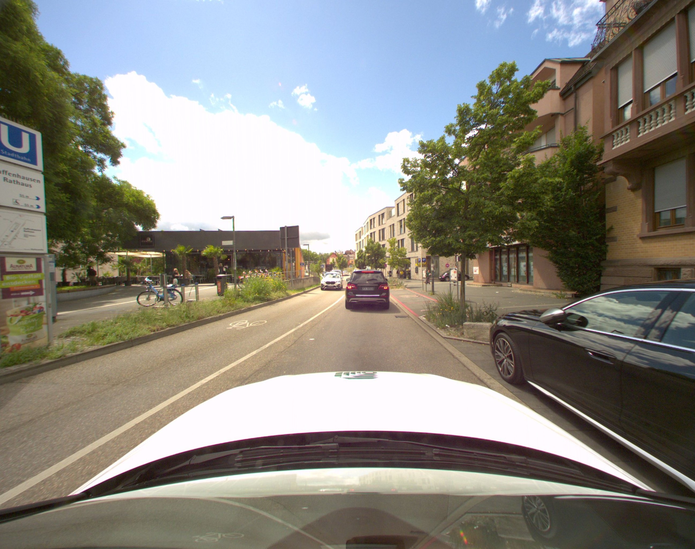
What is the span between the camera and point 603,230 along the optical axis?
975 cm

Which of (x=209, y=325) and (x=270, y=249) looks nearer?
(x=209, y=325)

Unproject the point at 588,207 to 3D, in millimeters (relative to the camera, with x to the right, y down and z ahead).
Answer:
(8844, -2415, 9760)

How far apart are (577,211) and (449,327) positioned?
812cm

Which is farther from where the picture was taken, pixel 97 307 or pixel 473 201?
pixel 97 307

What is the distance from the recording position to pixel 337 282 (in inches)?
908

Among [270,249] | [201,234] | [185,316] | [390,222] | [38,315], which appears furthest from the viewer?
[390,222]

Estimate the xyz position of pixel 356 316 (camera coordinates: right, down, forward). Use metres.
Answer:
(0.14, 1.53, 9.36)

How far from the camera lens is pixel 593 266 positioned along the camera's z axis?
1034 centimetres

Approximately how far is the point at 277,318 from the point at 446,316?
5.55 metres

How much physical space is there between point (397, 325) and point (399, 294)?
9805 mm

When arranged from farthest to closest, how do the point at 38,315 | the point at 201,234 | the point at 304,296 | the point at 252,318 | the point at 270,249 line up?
the point at 270,249
the point at 201,234
the point at 304,296
the point at 252,318
the point at 38,315

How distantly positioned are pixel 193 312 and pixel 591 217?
1442cm

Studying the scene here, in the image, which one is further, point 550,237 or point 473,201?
point 550,237

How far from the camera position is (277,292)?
564 inches

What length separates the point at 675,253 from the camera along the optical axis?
7602 millimetres

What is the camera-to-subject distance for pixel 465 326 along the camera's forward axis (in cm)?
594

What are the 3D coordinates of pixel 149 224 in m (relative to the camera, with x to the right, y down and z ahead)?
(-13.75, -3.23, 17.59)

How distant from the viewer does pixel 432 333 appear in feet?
21.5

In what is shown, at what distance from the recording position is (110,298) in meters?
13.8

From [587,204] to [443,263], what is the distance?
2888 cm

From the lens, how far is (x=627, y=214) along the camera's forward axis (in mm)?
8992

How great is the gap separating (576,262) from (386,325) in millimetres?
8560
